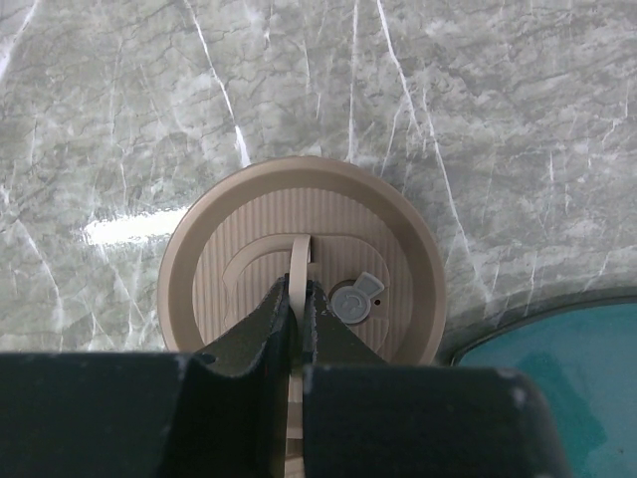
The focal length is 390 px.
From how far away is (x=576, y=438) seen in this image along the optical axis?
0.23 meters

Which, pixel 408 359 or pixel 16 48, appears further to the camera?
pixel 16 48

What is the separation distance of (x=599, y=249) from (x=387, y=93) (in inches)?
6.38

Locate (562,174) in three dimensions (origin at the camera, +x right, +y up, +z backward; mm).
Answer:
(148, 40, -232)

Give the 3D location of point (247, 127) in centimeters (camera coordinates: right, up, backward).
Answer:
(-3.9, 6.3, -21.6)

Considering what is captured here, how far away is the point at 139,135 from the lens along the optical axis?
21.2 cm

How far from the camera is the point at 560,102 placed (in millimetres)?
228

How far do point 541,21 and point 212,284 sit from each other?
0.23 meters

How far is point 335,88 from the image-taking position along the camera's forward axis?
0.714 ft

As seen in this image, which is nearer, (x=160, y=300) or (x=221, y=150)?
(x=160, y=300)

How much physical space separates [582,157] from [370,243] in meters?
0.16

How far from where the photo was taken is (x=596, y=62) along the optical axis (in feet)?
0.75

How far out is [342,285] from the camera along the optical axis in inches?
6.23

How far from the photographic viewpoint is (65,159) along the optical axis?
0.21m

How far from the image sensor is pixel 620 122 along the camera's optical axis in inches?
9.13

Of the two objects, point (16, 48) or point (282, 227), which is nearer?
point (282, 227)

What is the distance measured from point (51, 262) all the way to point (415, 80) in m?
0.23

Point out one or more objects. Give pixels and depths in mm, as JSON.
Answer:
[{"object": "small grey vent plug", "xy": [355, 298], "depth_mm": 156}]
